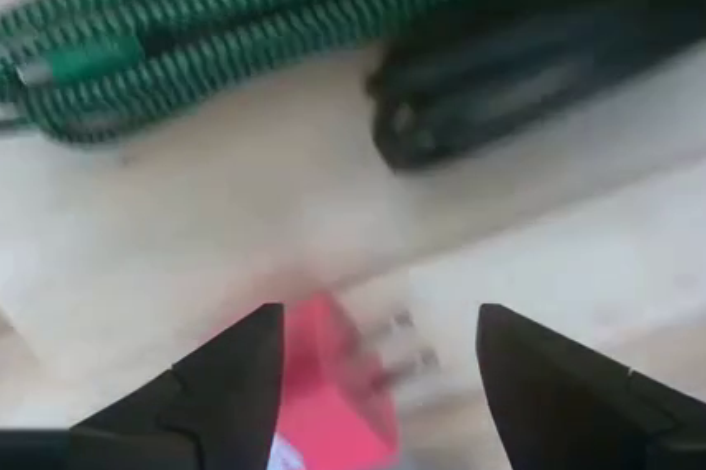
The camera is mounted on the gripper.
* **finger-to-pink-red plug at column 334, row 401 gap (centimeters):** 1.9
